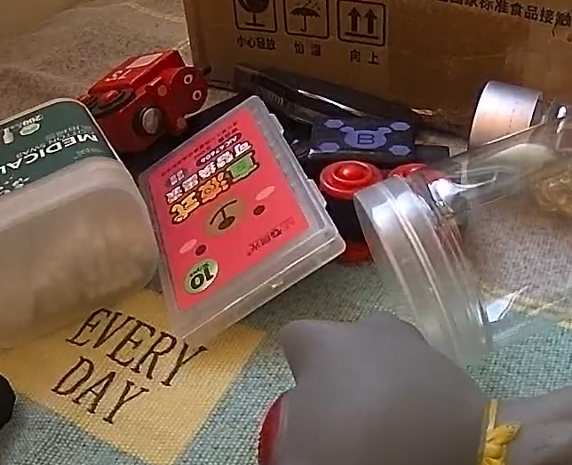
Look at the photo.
The nearer to the camera, of the grey toy @ (432, 460) and the point at (389, 236), is the grey toy @ (432, 460).
The nearer to the camera, of the point at (100, 48) and the point at (237, 47), is the point at (237, 47).
The nearer to the camera, of the point at (471, 413) and the point at (73, 120), is the point at (471, 413).
The nearer to the camera, of the point at (283, 194) and the point at (440, 268), is the point at (440, 268).
